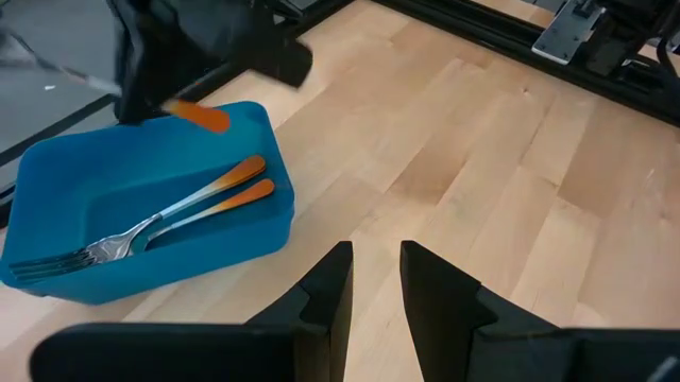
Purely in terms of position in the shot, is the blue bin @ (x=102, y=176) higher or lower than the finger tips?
higher
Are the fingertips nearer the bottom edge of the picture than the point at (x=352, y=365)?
no
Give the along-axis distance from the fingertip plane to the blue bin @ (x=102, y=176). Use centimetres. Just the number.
19
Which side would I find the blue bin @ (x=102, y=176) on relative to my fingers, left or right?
left
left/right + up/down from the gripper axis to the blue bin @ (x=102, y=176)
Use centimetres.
left: 22, down: 3
